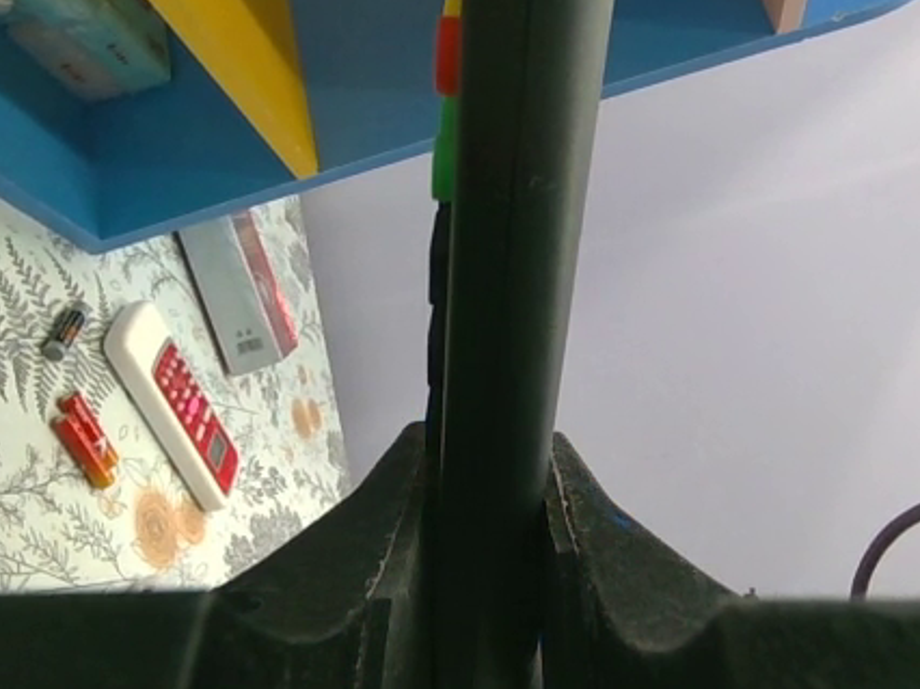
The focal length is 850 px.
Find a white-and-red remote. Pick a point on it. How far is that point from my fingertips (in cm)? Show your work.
Where the fingertips would meet: pixel (489, 449), depth ≈ 14.9 cm
White-and-red remote: pixel (141, 350), depth ≈ 47.4 cm
Ahead = object depth − fingertip depth = 47.4 − 14.9 = 32.5 cm
Right of the fingertips ≈ -19.8 cm
Down from the fingertips ≈ -1.6 cm
Total distance = √(ahead² + right² + down²) = √(32.5² + (-19.8)² + (-1.6)²) = 38.1 cm
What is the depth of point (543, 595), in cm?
8.1
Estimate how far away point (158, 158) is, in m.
0.476
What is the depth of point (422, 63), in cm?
46.6
